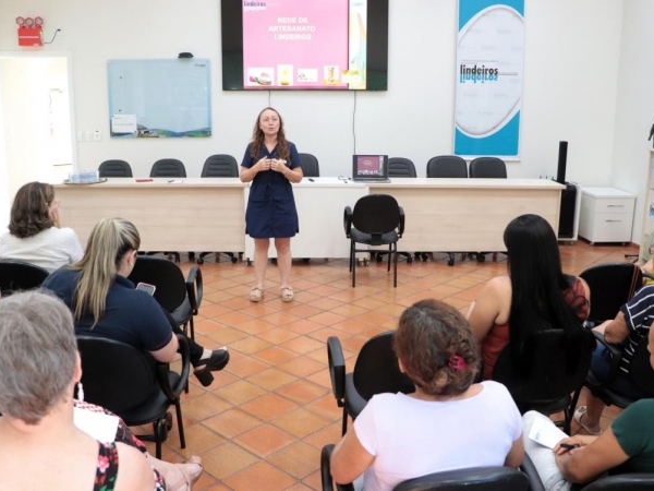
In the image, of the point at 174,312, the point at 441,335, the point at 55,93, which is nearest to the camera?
the point at 441,335

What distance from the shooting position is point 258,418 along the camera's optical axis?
11.1ft

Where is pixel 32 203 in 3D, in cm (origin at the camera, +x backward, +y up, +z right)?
(-343, 22, -151)

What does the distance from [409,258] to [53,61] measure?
9.05 meters

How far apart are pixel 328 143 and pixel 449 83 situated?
1633 mm

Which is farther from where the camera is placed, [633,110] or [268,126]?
[633,110]

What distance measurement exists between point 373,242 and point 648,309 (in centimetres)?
323

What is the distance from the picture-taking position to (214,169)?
7.14 meters

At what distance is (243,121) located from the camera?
8.06 metres

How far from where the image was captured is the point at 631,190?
25.0 feet

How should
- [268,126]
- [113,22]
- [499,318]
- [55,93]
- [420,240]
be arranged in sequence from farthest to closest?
[55,93], [113,22], [420,240], [268,126], [499,318]

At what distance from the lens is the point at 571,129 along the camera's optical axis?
26.7 ft

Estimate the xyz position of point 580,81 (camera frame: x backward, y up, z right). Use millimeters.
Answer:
(-8028, 1997, 3085)

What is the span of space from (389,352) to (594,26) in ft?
22.7

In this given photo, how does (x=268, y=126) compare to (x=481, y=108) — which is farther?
(x=481, y=108)

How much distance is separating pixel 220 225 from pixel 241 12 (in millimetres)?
2829

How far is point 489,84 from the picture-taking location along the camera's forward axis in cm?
801

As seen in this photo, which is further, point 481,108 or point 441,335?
point 481,108

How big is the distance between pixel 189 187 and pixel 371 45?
2.96 m

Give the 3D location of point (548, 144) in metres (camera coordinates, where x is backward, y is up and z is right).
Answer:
(-8.16, 1.25, 2.74)

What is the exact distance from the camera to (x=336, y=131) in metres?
8.08

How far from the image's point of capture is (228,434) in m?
3.22

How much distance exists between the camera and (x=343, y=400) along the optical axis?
271 cm
